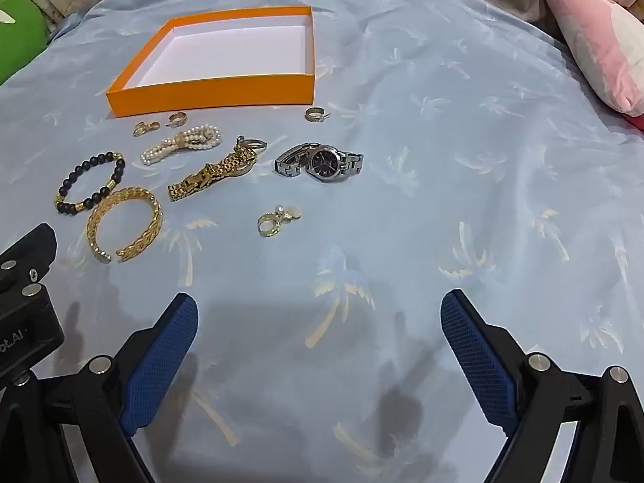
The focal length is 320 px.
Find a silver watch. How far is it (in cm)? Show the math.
Location: (322, 162)
Edge pixels: (278, 156), (361, 168)
Apparent size = √((361 - 278)² + (168 - 156)²) = 84 px
Actual size ≈ 5.9 cm
Depth = focal length · actual size / apparent size = 320 · 5.9 / 84 = 22.5 cm
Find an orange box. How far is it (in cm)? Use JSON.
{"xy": [250, 55], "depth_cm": 34.4}
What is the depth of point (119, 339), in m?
0.146
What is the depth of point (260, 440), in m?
0.122
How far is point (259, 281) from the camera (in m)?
0.176
